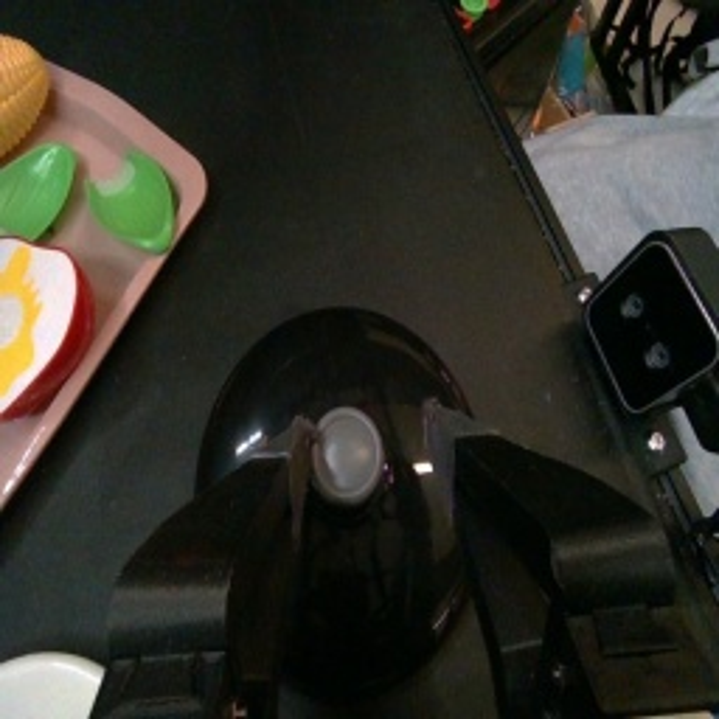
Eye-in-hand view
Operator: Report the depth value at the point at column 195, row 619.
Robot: 6.9 centimeters
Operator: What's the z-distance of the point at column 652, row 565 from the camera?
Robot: 7.2 centimeters
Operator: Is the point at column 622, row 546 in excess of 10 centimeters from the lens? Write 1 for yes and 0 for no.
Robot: 0
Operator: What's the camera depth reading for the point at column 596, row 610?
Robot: 7.1 centimeters
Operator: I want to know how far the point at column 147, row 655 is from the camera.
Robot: 6.9 centimeters
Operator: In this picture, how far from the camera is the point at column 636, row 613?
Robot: 7.1 centimeters
